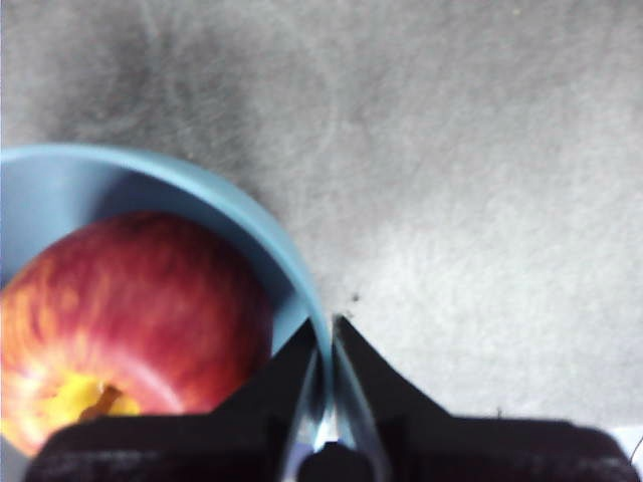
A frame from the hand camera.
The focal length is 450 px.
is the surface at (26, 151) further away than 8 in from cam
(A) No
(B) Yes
A
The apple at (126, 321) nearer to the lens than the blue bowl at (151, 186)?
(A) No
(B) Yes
B
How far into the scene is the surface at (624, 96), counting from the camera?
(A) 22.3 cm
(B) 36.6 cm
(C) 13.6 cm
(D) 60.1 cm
C
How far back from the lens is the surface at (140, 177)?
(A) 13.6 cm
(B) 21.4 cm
A
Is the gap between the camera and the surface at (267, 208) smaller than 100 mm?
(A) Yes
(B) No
B
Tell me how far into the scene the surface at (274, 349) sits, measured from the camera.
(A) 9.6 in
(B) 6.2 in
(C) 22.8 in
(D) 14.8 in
B
